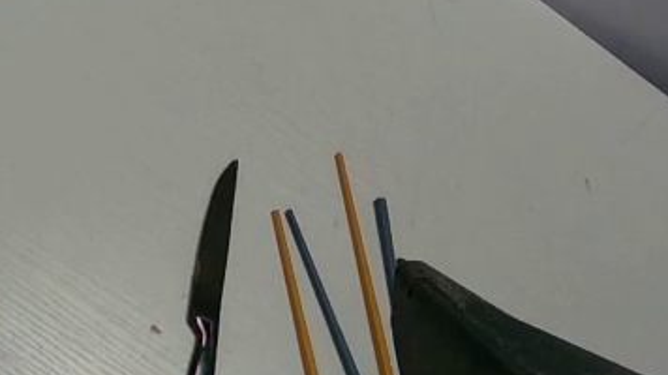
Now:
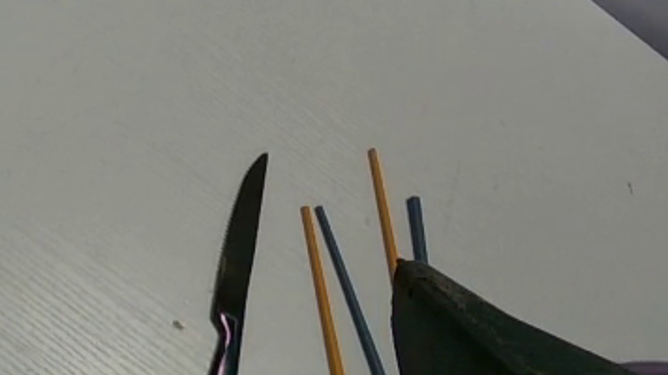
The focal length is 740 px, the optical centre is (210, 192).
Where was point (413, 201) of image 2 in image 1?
[380, 203]
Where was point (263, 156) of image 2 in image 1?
[233, 163]
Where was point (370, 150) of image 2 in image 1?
[337, 155]
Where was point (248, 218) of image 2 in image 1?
[221, 223]
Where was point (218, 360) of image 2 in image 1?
[195, 362]
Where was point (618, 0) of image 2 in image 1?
[570, 4]
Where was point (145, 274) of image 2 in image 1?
[122, 281]
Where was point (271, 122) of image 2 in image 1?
[240, 130]
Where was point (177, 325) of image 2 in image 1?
[154, 329]
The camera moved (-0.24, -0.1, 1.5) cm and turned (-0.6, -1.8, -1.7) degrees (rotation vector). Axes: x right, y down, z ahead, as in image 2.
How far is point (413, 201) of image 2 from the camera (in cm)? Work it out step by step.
Match in image 1: (380, 203)
Lens distortion: small
With the camera's turn undone = (380, 203) rotated by (0.6, 1.8, 1.7) degrees = (404, 201)
Parallax in x = 404 - 413 = -9 px, too small to triangulate
Estimated depth ~ 50.6 cm
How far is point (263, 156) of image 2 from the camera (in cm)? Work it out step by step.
Match in image 1: (233, 163)
Lens distortion: small
With the camera's turn undone = (233, 163) rotated by (0.6, 1.8, 1.7) degrees = (257, 156)
Parallax in x = 257 - 263 = -6 px, too small to triangulate
Estimated depth ~ 48.1 cm
